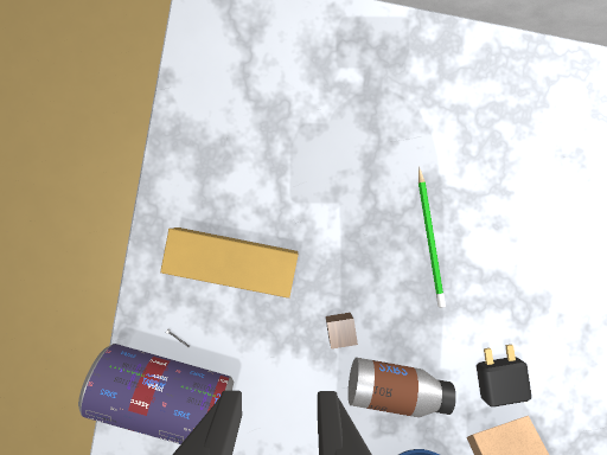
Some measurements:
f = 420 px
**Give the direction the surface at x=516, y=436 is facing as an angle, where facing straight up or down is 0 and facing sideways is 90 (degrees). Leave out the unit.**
33

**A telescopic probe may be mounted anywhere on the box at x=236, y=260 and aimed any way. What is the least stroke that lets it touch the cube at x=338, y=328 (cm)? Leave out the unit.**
4

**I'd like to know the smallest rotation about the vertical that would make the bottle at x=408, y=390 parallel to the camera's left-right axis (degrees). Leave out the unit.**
11

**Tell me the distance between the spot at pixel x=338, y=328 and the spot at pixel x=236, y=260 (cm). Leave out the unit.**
12

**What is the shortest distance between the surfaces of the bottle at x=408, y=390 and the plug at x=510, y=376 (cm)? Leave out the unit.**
3

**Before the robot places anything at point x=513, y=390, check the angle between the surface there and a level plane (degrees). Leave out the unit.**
0

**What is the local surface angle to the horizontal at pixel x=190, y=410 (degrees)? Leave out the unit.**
19

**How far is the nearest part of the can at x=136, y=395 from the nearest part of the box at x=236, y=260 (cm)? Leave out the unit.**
8

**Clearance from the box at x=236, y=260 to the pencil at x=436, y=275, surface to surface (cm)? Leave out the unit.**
13

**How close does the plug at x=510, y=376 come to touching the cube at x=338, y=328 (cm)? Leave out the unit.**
13

